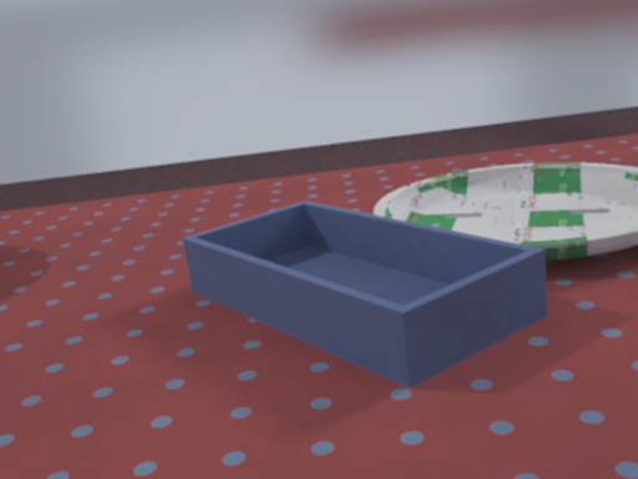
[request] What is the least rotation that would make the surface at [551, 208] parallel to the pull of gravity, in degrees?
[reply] 90°
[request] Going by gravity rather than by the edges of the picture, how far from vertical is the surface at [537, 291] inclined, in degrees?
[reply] 0°
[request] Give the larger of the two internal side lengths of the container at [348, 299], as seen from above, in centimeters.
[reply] 12.0 centimeters
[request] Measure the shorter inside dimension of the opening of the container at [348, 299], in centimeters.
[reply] 5.5 centimeters
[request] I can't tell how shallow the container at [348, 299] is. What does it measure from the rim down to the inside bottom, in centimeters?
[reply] 1.9 centimeters
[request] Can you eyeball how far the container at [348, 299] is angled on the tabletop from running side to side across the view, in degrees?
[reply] 52°
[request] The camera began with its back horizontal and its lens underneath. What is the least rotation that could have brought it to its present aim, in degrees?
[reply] 73°
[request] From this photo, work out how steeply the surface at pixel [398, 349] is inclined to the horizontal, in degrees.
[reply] 90°
